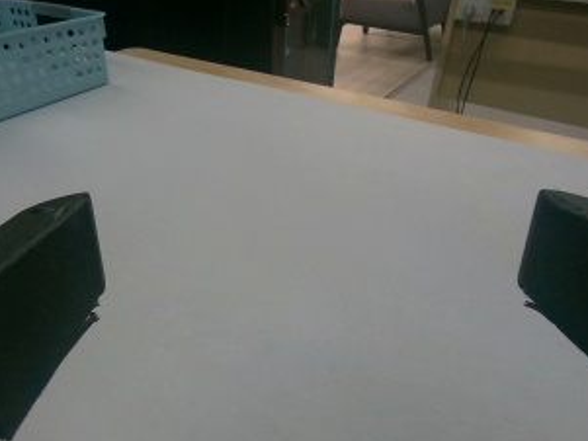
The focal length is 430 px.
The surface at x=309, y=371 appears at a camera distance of 20.9 centimeters.
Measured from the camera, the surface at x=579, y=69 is 134.8 centimeters away.
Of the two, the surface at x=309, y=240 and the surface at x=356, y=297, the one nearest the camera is the surface at x=356, y=297.
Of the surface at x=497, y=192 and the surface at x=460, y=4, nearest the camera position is the surface at x=497, y=192.
